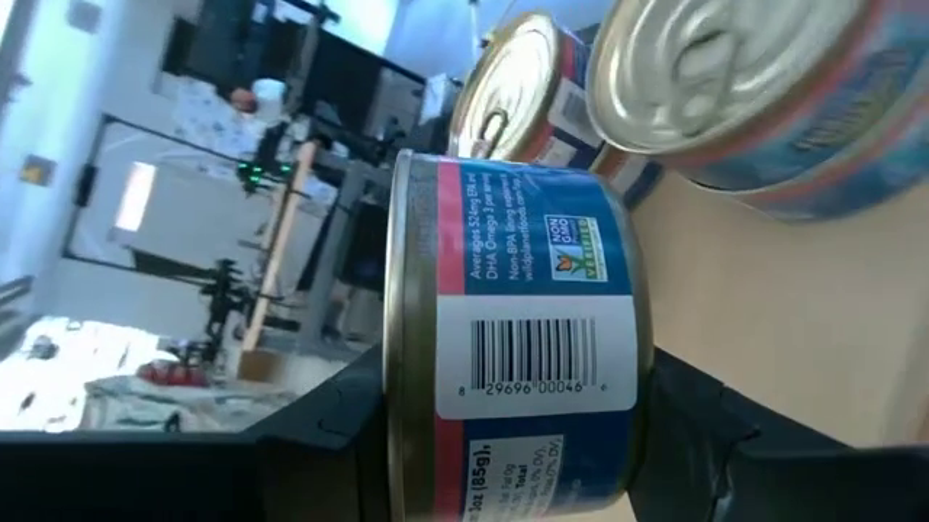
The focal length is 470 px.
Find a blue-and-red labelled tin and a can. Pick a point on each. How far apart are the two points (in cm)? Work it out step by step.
Blue-and-red labelled tin: pixel (876, 73), depth ≈ 10.7 cm
Can: pixel (517, 319), depth ≈ 7.3 cm
Offset in the image plane ≈ 10.1 cm
Depth offset = 10.7 - 7.3 = 3.4 cm
Straight-line distance = sqrt(offset in the image plane^2 + depth offset^2) = sqrt(10.1^2 + 3.4^2) = 10.7 cm
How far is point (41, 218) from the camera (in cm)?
325.1
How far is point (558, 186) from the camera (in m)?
0.09
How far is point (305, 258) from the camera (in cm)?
282.0
